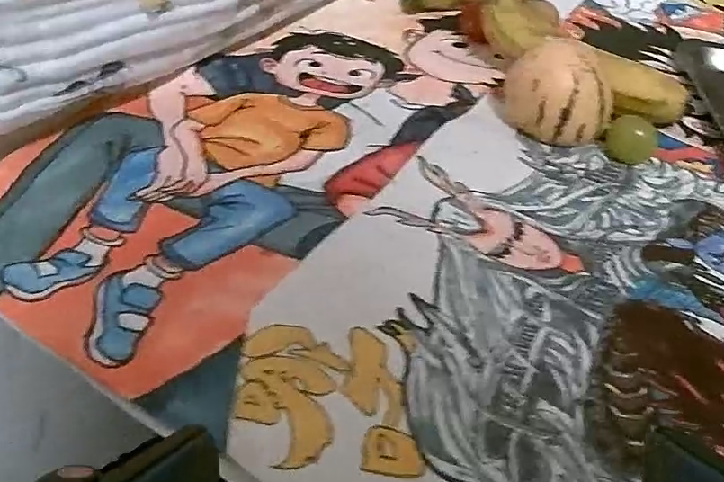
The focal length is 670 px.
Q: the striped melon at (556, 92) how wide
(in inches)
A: About 2.1in.
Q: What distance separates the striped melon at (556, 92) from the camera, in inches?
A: The depth is 11.7in.
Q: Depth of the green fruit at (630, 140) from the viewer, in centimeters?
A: I'd say 30.8cm.
